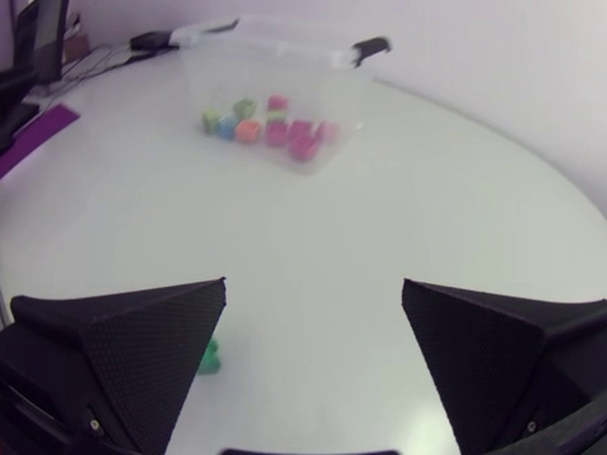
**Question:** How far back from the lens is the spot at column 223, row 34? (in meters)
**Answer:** 0.290 m

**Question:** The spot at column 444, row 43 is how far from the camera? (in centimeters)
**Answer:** 50.7 cm

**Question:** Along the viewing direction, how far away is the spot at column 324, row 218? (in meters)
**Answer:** 0.343 m

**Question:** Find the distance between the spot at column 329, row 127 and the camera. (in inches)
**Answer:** 13.6 in

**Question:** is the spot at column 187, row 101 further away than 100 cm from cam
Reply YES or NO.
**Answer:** NO

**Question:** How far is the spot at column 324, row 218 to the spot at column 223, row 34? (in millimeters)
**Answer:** 266 mm

